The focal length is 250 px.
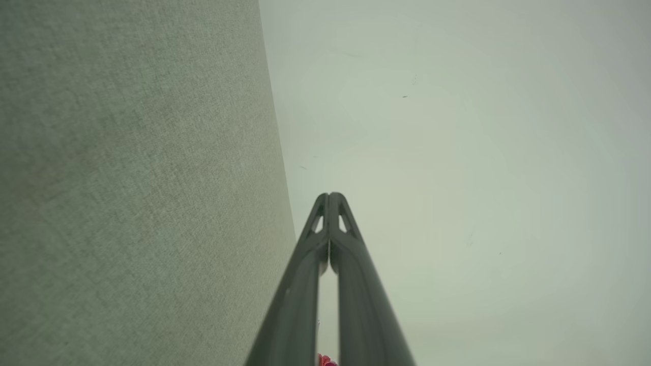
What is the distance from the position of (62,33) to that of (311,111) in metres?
0.476

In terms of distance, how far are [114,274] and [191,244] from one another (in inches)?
2.73

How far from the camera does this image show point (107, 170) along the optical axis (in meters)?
0.136

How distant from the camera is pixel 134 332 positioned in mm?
155

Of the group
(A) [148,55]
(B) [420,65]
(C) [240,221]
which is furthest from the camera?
(B) [420,65]

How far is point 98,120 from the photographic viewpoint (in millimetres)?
131

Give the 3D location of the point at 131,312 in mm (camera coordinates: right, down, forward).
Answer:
(-127, 77, 153)

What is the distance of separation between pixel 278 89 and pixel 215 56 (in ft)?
1.004

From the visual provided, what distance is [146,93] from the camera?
0.532 feet

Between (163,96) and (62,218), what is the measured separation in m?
0.106

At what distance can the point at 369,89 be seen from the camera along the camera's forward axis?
52.5 cm

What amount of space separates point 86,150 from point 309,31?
50.5 cm

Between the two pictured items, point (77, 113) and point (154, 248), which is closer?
point (77, 113)

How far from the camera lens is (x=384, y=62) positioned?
0.506 m

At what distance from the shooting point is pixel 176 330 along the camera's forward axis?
19.3 cm

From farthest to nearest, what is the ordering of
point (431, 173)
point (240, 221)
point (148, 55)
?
point (431, 173) > point (240, 221) > point (148, 55)

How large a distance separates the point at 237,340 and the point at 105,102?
0.941 ft

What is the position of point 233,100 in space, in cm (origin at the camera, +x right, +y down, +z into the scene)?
(-11.5, -11.5, 29.8)

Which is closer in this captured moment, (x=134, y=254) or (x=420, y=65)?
(x=134, y=254)

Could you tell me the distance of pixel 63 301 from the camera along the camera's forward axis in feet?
0.377

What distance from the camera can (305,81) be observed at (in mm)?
544

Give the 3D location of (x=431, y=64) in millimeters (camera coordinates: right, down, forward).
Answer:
(208, -259, 482)

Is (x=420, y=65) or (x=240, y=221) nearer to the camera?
(x=240, y=221)
